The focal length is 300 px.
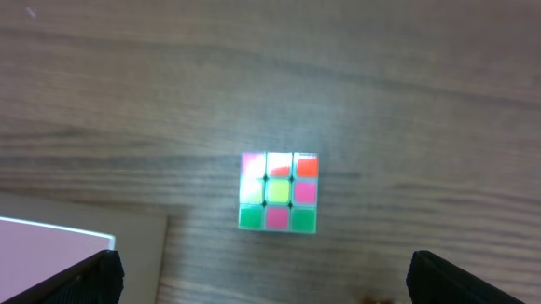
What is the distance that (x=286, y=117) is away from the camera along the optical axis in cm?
27.6

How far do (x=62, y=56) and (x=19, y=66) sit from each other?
1.77 inches

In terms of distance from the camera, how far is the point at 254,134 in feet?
0.90

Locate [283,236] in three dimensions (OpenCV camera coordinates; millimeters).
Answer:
(11, 74, 266)

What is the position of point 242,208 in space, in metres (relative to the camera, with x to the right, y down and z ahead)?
(-0.020, 0.040, 0.215)

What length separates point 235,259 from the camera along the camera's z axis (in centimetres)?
26.5

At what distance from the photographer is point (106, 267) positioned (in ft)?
0.28

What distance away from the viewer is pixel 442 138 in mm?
270

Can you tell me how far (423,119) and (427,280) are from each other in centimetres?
21.8

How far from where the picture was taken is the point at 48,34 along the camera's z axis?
29.1 cm

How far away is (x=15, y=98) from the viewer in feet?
0.94

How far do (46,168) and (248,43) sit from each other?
0.740 feet

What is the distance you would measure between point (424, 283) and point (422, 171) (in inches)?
8.00

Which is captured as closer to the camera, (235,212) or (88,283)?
(88,283)

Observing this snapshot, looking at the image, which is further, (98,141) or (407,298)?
(98,141)

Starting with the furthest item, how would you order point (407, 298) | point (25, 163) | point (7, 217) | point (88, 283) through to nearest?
point (25, 163) > point (407, 298) > point (7, 217) > point (88, 283)

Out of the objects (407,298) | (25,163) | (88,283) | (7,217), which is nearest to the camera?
(88,283)

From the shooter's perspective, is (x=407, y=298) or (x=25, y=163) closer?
(x=407, y=298)

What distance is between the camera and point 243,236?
0.876ft

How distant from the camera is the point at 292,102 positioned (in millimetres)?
277

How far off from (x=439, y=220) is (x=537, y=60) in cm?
16.7

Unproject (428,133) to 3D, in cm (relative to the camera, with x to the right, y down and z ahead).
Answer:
(13.9, -1.6, 27.1)

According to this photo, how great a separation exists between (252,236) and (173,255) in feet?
0.24
